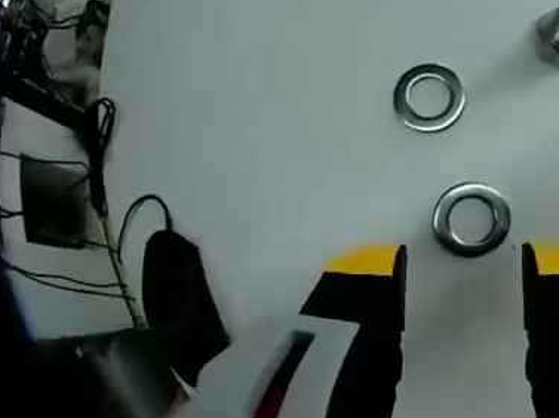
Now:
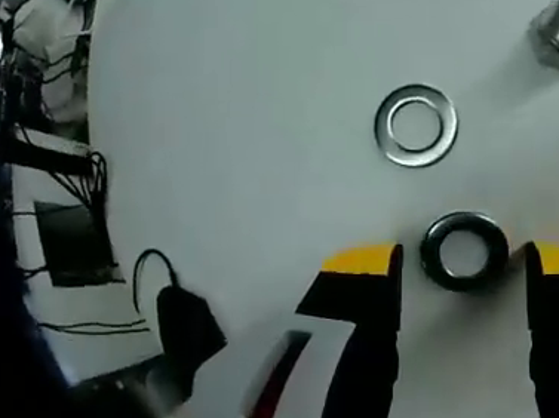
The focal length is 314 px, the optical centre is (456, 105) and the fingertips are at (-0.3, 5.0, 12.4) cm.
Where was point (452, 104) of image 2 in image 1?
[462, 83]
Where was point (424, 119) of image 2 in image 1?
[438, 92]
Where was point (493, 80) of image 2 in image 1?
[497, 67]
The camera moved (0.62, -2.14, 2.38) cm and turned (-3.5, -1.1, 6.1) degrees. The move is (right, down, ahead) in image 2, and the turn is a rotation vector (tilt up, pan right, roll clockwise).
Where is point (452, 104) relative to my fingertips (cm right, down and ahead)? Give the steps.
In image 1: (462, 83)
Lens distortion: small
Without the rotation = (462, 83) rotated by (3.5, 1.1, -6.1) degrees = (465, 63)
Shift in y = 63 - 104 = -41 px
Pixels from centre = 63 - 105 = -42 px
Depth = (focal length · move down - pixels from centre · move ahead) / shift = (314 · (-2.14) - (-42) · 2.38) / (-41) = (-671.96 - (-99.96)) / (-41) = -572 / (-41) = 14.0 cm
Right of the camera = (x - centre x) · depth / focal length = (452 - 456) · 14.0 / 314 = -0.2 cm
Down from the camera = (y - centre y) · depth / focal length = (104 - 105) · 14.0 / 314 = 0.0 cm
From the fingertips = (right, down, depth) - fingertips = (-0.2, 0.0, 14.0) - (-0.3, 5.0, 12.4) = (0.1, -5.0, 1.6) cm
Between the fingers? no
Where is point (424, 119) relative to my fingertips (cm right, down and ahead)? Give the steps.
In image 1: (438, 92)
Lens distortion: small
Without the rotation = (438, 92) rotated by (3.5, 1.1, -6.1) degrees = (442, 74)
Shift in y = 74 - 119 = -45 px
Pixels from centre = 74 - 105 = -31 px
Depth = (focal length · move down - pixels from centre · move ahead) / shift = (314 · (-2.14) - (-31) · 2.38) / (-45) = (-671.96 - (-73.78)) / (-45) = -598.18 / (-45) = 13.3 cm
Right of the camera = (x - centre x) · depth / focal length = (424 - 456) · 13.3 / 314 = -1.4 cm
Down from the camera = (y - centre y) · depth / focal length = (119 - 105) · 13.3 / 314 = 0.6 cm
From the fingertips = (right, down, depth) - fingertips = (-1.4, 0.6, 13.3) - (-0.3, 5.0, 12.4) = (-1.1, -4.4, 0.9) cm
Between the fingers? no
